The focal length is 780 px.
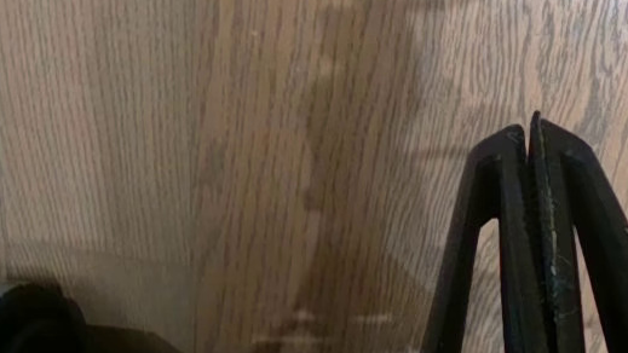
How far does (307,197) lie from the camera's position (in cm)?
50.5

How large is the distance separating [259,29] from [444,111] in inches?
4.62

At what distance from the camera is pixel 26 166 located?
0.542m

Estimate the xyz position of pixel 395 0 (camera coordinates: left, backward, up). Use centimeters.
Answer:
(-4.6, -44.2, 10.0)

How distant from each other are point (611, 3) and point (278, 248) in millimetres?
260

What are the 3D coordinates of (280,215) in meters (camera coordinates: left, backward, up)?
(0.020, -0.514, -0.024)

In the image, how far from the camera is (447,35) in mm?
442

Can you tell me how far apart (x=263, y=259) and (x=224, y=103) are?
0.355ft

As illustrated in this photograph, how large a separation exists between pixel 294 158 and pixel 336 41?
80 millimetres

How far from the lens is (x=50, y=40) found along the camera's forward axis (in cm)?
50.2

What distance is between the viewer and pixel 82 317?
0.583m

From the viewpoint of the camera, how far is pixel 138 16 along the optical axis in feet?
1.581

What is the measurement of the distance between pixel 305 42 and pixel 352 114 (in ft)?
0.164

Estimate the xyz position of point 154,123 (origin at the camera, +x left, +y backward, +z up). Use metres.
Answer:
(0.095, -0.509, 0.033)

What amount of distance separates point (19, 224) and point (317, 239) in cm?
19.9

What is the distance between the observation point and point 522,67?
0.439m

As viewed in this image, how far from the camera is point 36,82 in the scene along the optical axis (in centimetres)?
51.6

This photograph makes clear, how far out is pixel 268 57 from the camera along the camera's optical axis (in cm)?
47.3
